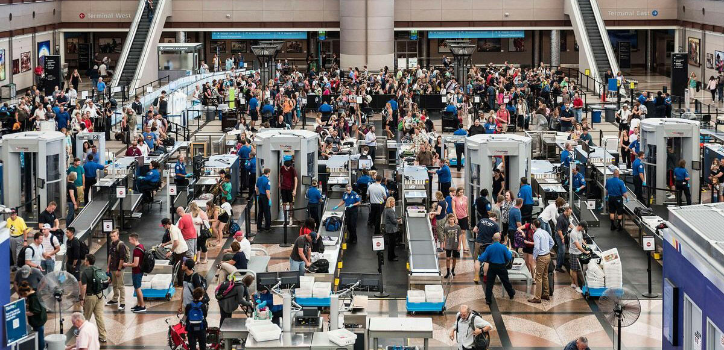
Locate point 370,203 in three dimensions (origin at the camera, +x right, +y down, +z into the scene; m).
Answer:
(0.16, 0.58, 21.44)

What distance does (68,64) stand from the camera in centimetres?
5684

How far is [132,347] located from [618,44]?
1962 inches

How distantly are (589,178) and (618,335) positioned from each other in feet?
36.8

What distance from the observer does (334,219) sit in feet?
67.2

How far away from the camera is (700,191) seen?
2350cm

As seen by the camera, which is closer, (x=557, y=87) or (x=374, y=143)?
(x=374, y=143)

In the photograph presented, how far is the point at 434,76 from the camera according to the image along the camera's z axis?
43.8m

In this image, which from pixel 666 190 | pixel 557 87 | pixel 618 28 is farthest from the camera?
pixel 618 28

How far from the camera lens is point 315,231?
2064 centimetres

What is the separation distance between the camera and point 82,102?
41.6 m

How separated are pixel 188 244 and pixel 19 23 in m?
32.2

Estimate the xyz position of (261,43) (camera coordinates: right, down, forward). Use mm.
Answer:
(-4269, -5590, 45312)

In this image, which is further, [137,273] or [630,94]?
[630,94]

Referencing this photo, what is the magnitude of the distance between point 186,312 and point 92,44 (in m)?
48.5

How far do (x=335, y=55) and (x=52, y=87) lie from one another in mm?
20918

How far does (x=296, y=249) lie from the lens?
17188mm

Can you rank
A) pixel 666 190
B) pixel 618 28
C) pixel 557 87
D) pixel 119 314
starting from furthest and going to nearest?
pixel 618 28, pixel 557 87, pixel 666 190, pixel 119 314

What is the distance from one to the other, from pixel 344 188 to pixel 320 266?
6964 mm

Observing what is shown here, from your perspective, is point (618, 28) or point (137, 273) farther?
point (618, 28)

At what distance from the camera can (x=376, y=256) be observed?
20.2 metres

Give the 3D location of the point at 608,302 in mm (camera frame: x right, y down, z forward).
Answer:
(3070, 1593, 13281)

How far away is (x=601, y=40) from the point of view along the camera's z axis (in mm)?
51594
